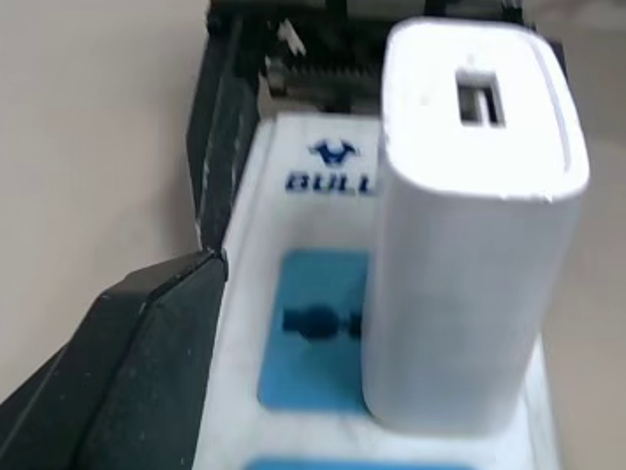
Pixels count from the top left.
the camera and pixel (503, 279) less than 20 cm apart? Answer in JSON.
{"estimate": true}
What's the z-distance of pixel (241, 270) from the camera in cm? No need to be exact. Answer in JSON.
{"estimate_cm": 13}
What's the z-distance of pixel (415, 305) from the camera in cm? No need to be exact. Answer in JSON.
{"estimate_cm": 9}
Which is the far one, pixel (454, 97) or pixel (371, 11)? Answer in JSON.
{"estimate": "pixel (371, 11)"}
How far into the scene is pixel (400, 403), counting from the camera in cm? No need to be exact. Answer in JSON.
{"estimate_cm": 10}
What's the distance to pixel (444, 439) from the camera position in cm? No need to be exact. Answer in JSON.
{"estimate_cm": 11}
how far between pixel (454, 97) and pixel (241, 270)
Answer in cm. No need to be exact. Answer in JSON.
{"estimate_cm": 6}
